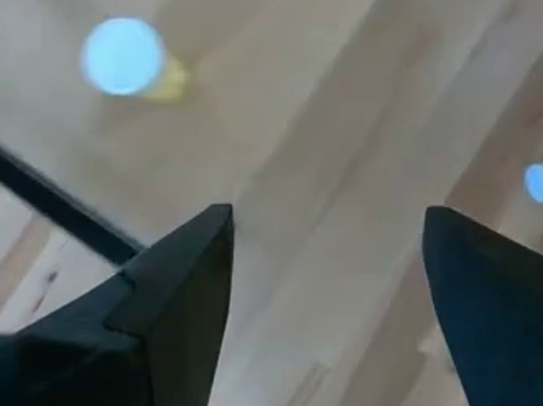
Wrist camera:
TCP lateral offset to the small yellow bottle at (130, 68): Left 64 mm
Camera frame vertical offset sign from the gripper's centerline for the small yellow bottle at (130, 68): Up
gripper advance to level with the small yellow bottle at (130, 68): 81 mm
